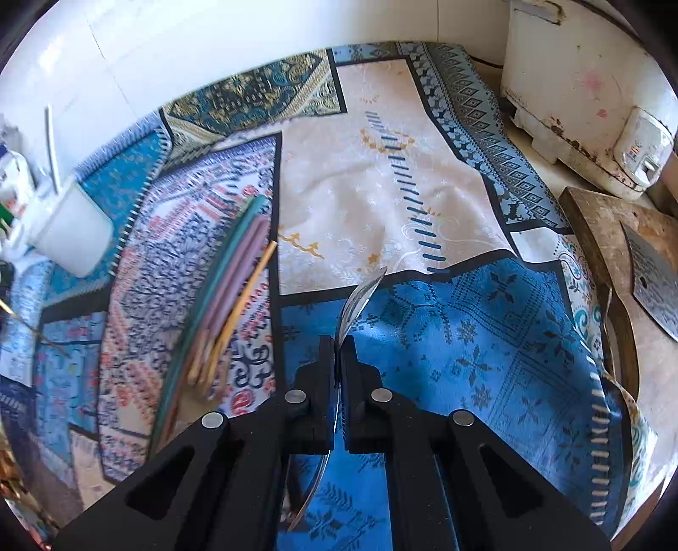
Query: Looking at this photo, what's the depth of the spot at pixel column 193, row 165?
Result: It's 0.248m away.
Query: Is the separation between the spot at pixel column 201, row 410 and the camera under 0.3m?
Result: Yes
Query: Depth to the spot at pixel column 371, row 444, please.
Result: Roughly 0.065m from the viewpoint.
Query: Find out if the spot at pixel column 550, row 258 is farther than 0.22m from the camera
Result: No
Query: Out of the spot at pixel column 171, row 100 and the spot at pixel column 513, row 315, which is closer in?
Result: The spot at pixel column 513, row 315 is closer to the camera.
